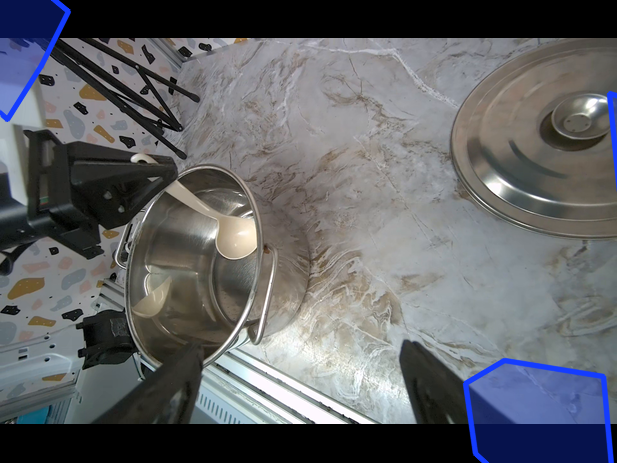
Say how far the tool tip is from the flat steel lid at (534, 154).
Approximately 385 millimeters.

